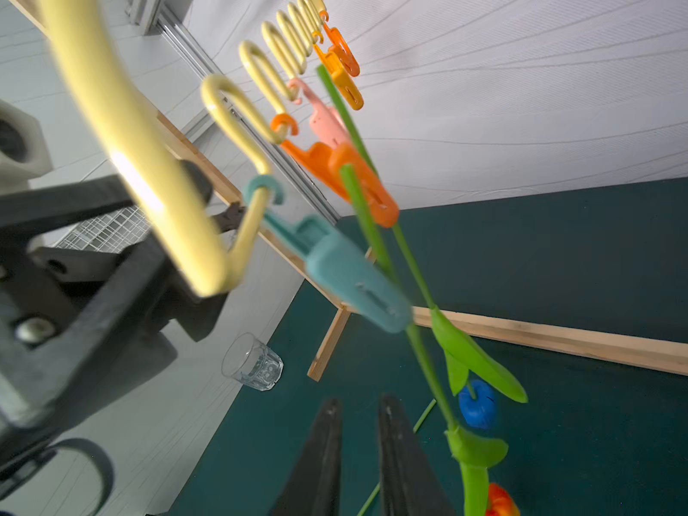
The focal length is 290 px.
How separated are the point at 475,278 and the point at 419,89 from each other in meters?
0.313

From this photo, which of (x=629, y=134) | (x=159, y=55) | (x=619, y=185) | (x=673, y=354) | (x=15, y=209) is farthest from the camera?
(x=159, y=55)

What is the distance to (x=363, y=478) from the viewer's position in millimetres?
375

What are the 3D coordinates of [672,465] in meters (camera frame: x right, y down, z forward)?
(0.275, 0.162, 0.236)

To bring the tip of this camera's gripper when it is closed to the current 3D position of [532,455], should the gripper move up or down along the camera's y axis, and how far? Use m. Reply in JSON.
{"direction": "down", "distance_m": 0.138}

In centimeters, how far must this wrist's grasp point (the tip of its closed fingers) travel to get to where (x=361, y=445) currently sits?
36.2

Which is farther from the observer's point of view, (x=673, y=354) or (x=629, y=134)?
(x=629, y=134)

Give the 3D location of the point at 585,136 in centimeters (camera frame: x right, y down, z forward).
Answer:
(35.1, -16.4, 40.6)

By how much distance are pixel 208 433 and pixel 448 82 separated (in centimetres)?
80.5

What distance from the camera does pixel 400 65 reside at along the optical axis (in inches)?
18.71

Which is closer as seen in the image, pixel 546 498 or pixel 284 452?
pixel 546 498

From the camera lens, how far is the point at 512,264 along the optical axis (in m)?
0.436

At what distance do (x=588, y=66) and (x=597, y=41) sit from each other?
0.087 ft

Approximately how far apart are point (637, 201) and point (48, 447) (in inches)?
24.11

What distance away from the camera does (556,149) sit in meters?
0.441

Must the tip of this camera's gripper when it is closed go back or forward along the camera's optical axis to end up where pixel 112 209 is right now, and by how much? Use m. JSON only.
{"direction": "forward", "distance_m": 0.018}

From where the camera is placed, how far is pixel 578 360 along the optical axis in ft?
1.037

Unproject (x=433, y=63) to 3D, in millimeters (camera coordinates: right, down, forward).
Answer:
(141, -285, 445)

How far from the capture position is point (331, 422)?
3.35 inches

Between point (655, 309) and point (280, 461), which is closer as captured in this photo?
point (655, 309)

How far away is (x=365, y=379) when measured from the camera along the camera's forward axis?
0.465 meters

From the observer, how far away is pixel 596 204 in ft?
1.364

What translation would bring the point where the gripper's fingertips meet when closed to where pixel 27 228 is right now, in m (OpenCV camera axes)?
(-0.106, -0.058, 0.000)

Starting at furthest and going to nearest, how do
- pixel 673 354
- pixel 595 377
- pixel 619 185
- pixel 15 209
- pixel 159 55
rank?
pixel 159 55
pixel 619 185
pixel 595 377
pixel 673 354
pixel 15 209

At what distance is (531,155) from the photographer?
0.467 meters

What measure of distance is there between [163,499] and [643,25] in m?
1.022

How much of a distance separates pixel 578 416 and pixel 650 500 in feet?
0.222
